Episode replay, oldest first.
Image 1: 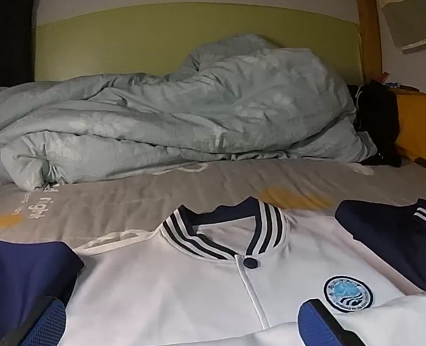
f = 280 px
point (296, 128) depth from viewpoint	0.684 m
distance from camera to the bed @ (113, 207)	0.494 m
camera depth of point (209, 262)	0.317 m
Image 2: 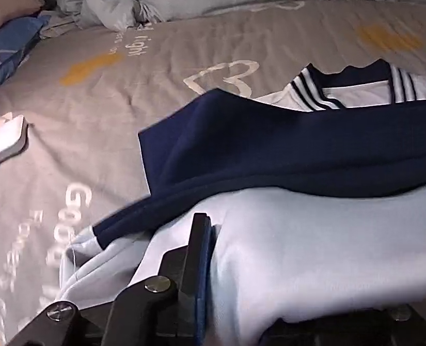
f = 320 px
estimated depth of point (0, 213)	0.306 m
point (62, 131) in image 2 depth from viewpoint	0.409 m
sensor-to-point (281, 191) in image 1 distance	0.535 m
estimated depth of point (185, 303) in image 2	0.078 m
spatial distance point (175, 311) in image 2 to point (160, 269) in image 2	0.020 m
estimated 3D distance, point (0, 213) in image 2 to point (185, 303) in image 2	0.330 m
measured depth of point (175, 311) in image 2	0.076 m
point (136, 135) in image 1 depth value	0.612 m
